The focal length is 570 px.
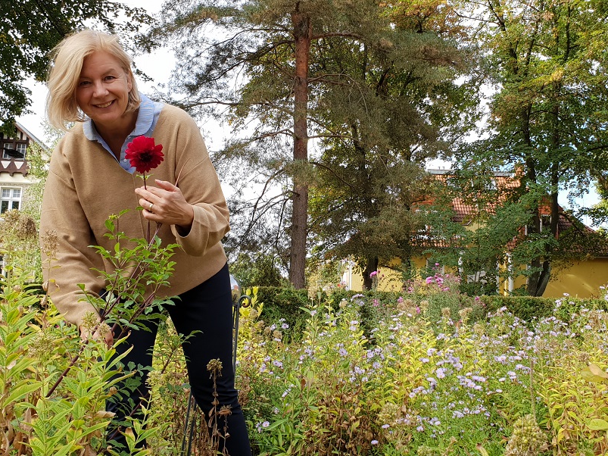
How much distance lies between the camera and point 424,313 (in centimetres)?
494

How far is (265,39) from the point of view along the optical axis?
13890 millimetres

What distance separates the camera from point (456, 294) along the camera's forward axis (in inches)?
355

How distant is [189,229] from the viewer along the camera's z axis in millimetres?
1571

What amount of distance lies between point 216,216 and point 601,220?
74.2ft

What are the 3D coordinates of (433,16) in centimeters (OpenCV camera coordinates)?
(386, -631, 1686)

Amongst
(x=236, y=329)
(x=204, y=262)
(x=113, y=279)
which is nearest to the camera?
(x=113, y=279)

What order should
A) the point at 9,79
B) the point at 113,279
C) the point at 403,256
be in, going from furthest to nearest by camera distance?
the point at 403,256 → the point at 9,79 → the point at 113,279

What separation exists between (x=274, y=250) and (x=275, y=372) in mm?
10691

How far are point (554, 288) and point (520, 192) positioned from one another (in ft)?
21.5

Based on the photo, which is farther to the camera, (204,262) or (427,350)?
(427,350)

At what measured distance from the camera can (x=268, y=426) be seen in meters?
2.37

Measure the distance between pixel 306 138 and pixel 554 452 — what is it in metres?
10.9

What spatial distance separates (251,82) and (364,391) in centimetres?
1182

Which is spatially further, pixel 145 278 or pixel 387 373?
pixel 387 373

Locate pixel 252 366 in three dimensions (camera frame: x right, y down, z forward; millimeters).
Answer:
(-310, 835, 3396)

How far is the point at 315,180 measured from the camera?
1184cm

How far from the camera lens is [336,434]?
9.21 feet

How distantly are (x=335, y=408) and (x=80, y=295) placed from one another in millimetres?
1658

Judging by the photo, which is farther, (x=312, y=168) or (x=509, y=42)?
(x=509, y=42)

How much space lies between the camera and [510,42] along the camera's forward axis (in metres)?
17.3

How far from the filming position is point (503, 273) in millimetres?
14387

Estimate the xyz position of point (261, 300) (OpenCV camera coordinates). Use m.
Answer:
(-0.71, 1.20, 9.41)
